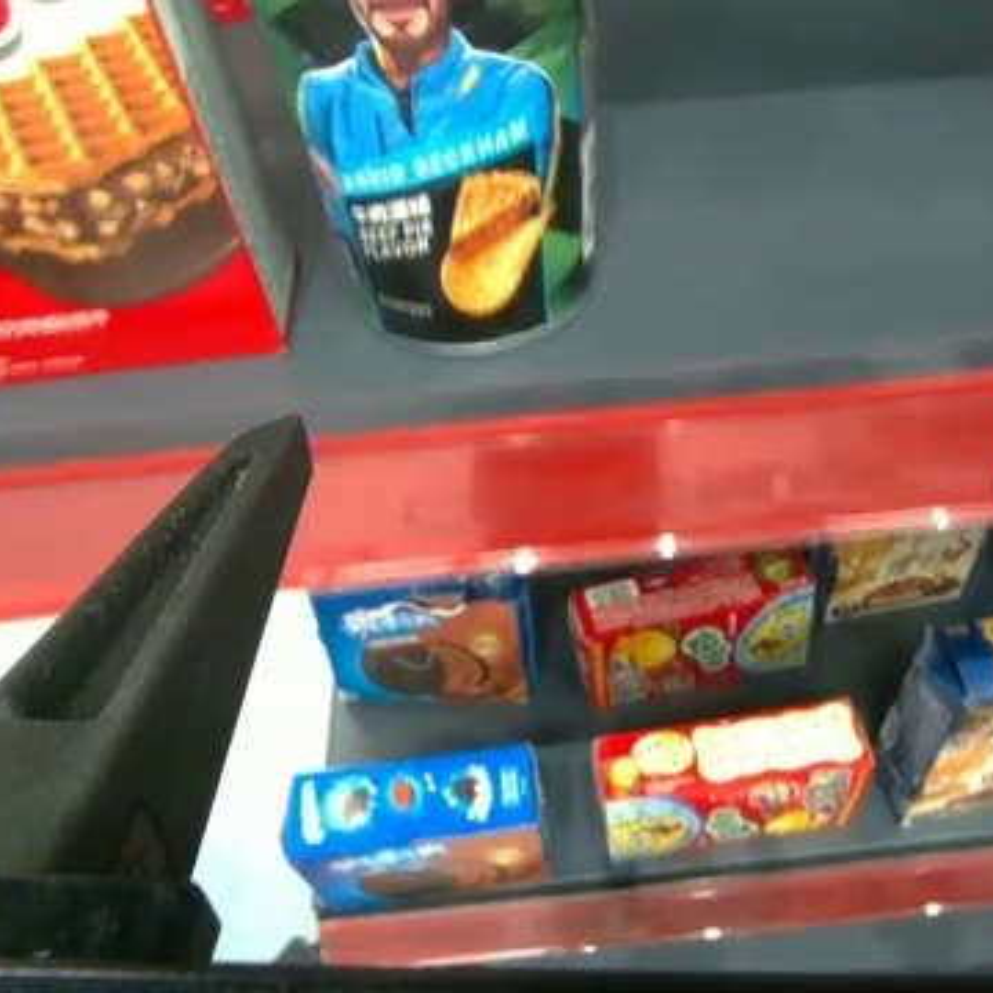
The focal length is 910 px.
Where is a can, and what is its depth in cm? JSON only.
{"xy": [434, 84], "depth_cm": 18.5}
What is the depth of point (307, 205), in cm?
27.0
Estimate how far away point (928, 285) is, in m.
0.238
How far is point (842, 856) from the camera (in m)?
0.520
